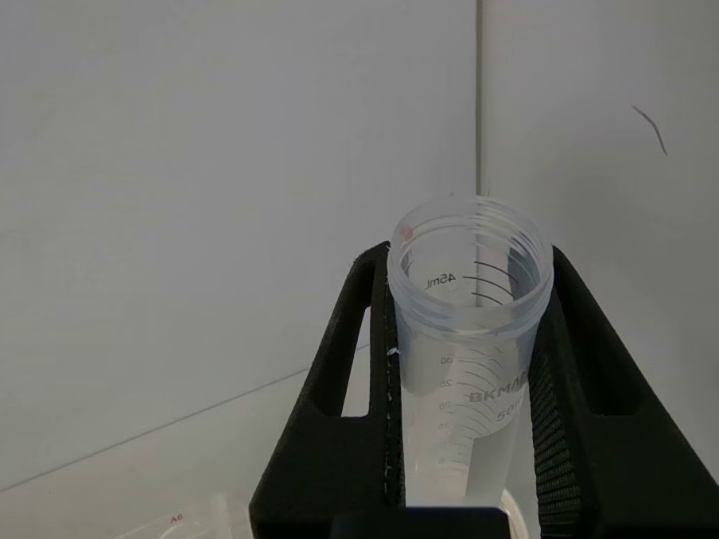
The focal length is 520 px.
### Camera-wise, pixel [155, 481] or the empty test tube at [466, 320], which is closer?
the empty test tube at [466, 320]

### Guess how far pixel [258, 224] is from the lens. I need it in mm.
287 mm

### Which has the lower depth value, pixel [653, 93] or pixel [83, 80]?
pixel [653, 93]

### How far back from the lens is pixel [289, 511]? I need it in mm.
92 mm

